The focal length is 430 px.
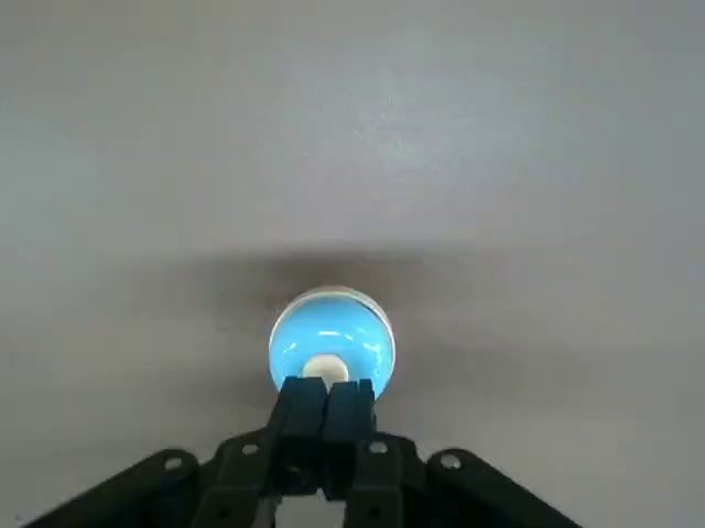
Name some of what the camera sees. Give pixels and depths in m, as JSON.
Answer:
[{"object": "blue bell", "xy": [331, 340], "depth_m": 0.189}]

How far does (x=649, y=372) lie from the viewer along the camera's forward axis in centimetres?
22.0

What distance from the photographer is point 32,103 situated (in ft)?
0.675

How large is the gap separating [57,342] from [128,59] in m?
0.149

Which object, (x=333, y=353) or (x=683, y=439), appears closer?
(x=333, y=353)

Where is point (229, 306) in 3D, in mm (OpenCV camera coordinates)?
(-65, 19, 219)

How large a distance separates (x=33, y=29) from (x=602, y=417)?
34.4cm

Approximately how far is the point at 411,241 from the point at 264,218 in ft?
0.242

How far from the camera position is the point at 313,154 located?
0.207 m

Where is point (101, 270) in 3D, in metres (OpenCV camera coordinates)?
(-0.130, 0.001, 0.217)

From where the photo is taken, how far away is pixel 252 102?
0.670 feet

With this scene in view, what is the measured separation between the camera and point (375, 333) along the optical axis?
0.198 metres

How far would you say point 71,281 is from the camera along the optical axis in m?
0.218

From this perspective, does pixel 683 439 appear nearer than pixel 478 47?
No

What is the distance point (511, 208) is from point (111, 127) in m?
0.200

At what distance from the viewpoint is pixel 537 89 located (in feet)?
0.660

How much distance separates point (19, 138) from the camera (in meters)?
0.208
